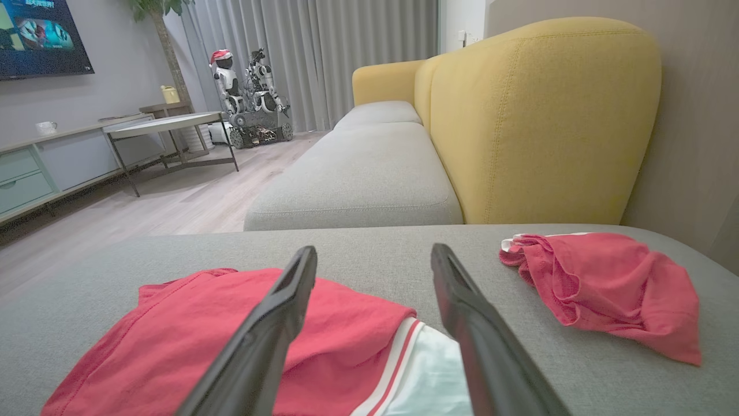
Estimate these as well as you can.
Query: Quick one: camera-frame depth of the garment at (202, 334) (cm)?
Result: 24.7 cm
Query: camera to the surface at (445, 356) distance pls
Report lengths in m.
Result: 0.220 m
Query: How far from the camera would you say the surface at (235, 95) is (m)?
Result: 3.402 m
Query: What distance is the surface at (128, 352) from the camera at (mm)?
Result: 258 mm
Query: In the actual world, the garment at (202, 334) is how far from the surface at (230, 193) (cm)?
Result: 186.5 cm
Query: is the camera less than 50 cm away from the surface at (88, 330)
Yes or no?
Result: Yes
